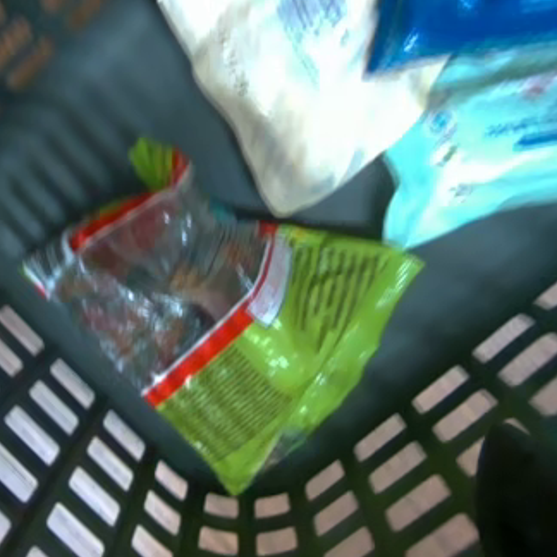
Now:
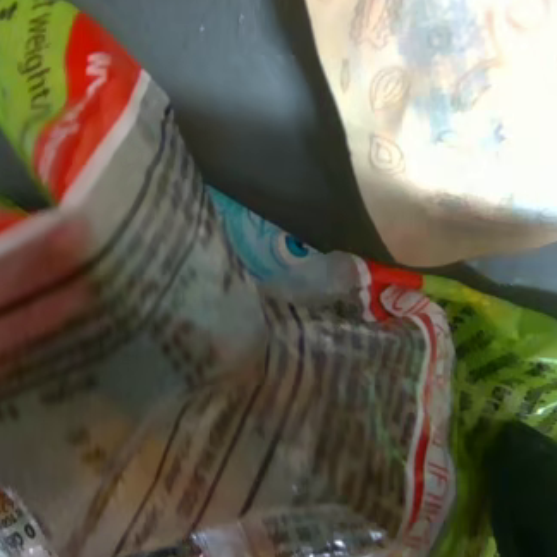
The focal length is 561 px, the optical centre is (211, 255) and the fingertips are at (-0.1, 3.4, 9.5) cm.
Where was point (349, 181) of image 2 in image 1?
[258, 187]
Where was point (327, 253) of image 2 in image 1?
[247, 220]
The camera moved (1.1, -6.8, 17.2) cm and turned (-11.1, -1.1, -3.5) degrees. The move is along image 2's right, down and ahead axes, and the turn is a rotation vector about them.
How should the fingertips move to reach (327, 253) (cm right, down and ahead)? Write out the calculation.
Match in image 1: (247, 220)
Lens distortion: small
Without the rotation = (247, 220) rotated by (11.1, 1.1, 3.5) degrees = (265, 111)
Shift in y = 111 - 253 = -142 px
Pixels from centre = 111 - 255 = -144 px
Depth = (focal length * move down - pixels from centre * move ahead) / shift = (561 * (-6.8) - (-144) * 17.2) / (-142) = (-3814.8 - (-2476.8)) / (-142) = -1338 / (-142) = 9.4 cm
Right of the camera = (x - centre x) * depth / focal length = (327 - 211) * 9.4 / 561 = 1.9 cm
Down from the camera = (y - centre y) * depth / focal length = (253 - 255) * 9.4 / 561 = 0.0 cm
From the fingertips = (right, down, depth) - fingertips = (1.9, 0.0, 9.4) - (-0.1, 3.4, 9.5) = (2.0, -3.4, -0.1) cm
If I closed now, would that point be between the fingertips? no
